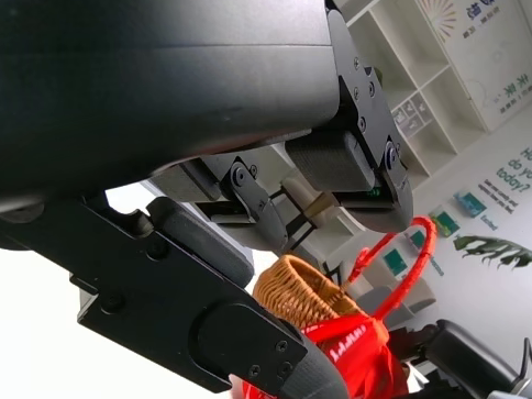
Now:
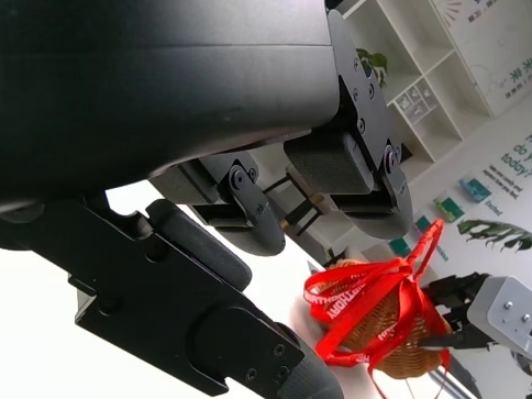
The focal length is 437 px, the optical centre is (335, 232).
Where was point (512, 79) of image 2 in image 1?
[507, 95]
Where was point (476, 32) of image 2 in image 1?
[471, 48]
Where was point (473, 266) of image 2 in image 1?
[468, 281]
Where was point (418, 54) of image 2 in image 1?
[413, 69]
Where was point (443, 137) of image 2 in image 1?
[438, 151]
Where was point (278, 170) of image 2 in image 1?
[272, 184]
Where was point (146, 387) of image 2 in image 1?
out of view
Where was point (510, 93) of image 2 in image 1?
[504, 109]
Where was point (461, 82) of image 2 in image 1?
[455, 97]
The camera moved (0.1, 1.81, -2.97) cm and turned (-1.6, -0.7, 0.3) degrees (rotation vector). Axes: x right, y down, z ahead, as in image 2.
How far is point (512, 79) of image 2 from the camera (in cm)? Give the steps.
In image 1: (507, 95)
Lens distortion: small
Without the rotation = (507, 95) rotated by (1.6, 0.7, -0.3) degrees = (514, 80)
Parallax in x = 514 - 512 = 2 px, too small to triangulate
Estimated depth ≈ 405.8 cm
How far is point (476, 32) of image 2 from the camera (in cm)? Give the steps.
In image 1: (471, 48)
Lens distortion: small
Without the rotation = (471, 48) rotated by (1.6, 0.7, -0.3) degrees = (478, 32)
Parallax in x = 478 - 476 = 2 px, too small to triangulate
Estimated depth ≈ 378.5 cm
